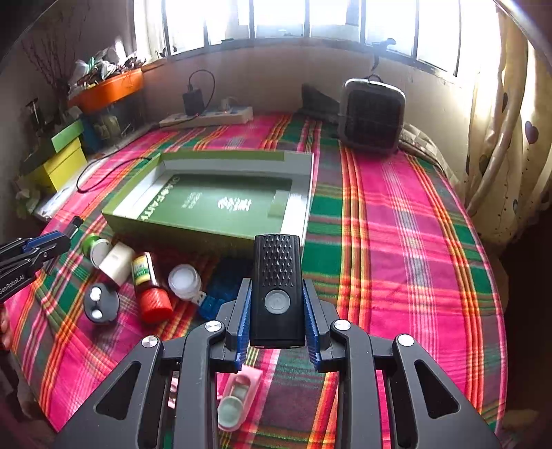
Against the green box at (202, 201) as a reference, what is the depth of the black-white remote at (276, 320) relative to the camera? Answer farther or closer. closer
Would the black-white remote be narrow enough to fit between fingers spread 1.3 centimeters apart? Answer yes or no. No.
Looking from the green box at (202, 201) in the image, is the black-white remote up or down? down
